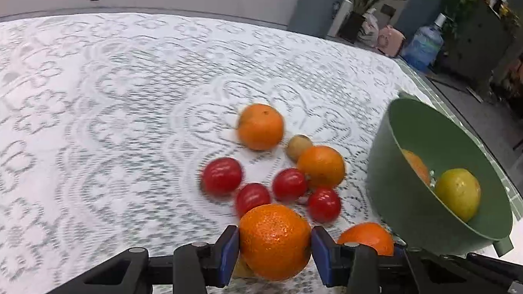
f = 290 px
> If a sorter got both items wrong, which would it have put in the 'large' bin: the green bowl located at (403, 200) or the orange located at (260, 126)?
the orange
> Which would need the smaller protective sleeve, the orange located at (260, 126) or the green bowl located at (403, 200)?
the orange
